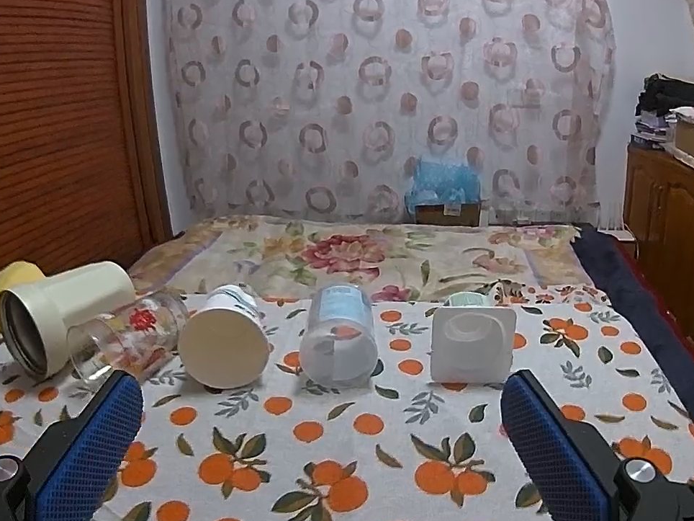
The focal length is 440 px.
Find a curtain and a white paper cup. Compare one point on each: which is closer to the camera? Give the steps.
Curtain: at (382, 70), depth ≈ 201.7 cm
White paper cup: at (226, 335), depth ≈ 32.8 cm
Comparison: 32.8 < 201.7
Answer: white paper cup
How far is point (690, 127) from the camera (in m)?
1.247
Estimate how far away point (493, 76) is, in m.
1.896
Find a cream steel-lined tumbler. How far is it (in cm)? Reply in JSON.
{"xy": [58, 318], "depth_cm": 34.0}
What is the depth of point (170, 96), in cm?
227.7
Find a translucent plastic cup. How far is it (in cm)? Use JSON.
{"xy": [339, 335], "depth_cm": 32.1}
